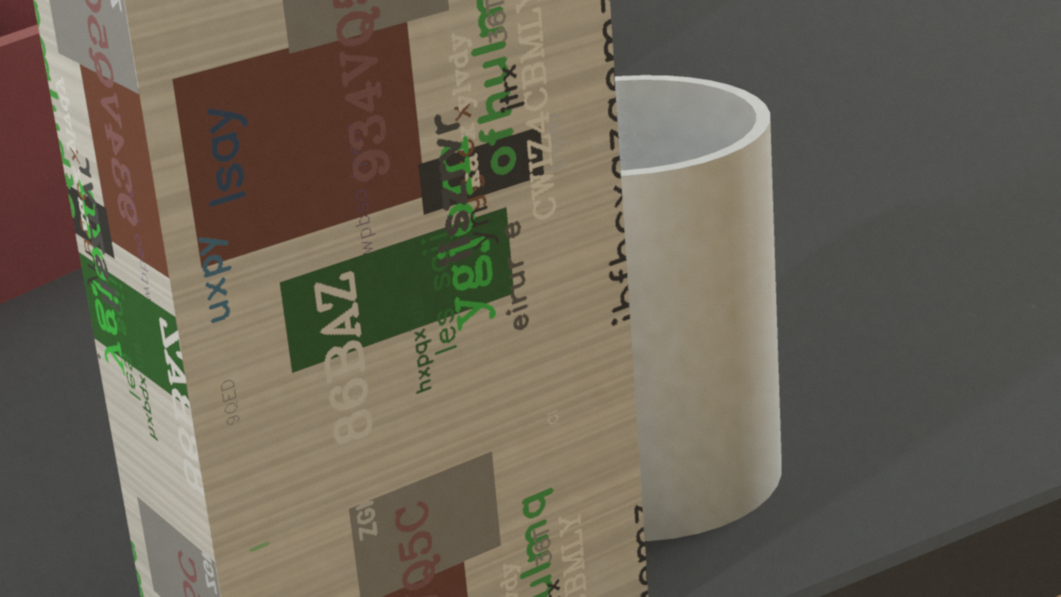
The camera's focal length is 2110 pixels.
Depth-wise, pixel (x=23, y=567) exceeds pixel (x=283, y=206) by 123 millimeters.
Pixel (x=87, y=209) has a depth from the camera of 375 millimeters.
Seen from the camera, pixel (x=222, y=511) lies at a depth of 373 millimeters.
